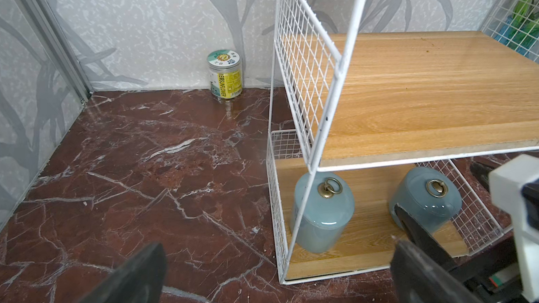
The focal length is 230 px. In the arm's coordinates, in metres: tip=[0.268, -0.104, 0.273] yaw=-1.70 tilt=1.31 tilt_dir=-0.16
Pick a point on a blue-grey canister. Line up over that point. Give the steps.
Blue-grey canister: at (427, 194)
Going straight down, the gripper lands: below the image
Gap right in the image ≈ 0.227 m
Gap up in the image ≈ 0.139 m
Image right, in the arm's axes = (cos(yaw), sin(yaw)) = (cos(-1.70), sin(-1.70)) = (-0.129, -0.992)
Image up, in the arm's axes = (-sin(yaw), cos(yaw)) = (0.992, -0.129)
Move = gap right × image right + gap up × image up = 0.227 × (-0.129, -0.992) + 0.139 × (0.992, -0.129) = (0.109, -0.243) m
New position = tip + move = (0.268, -0.104) + (0.109, -0.243) = (0.377, -0.347) m
Length of the move = √(0.109² + (-0.243)²) = 0.266 m
Lined up before moving (within 0.02 m)? 0.266 ≥ 0.02, so no
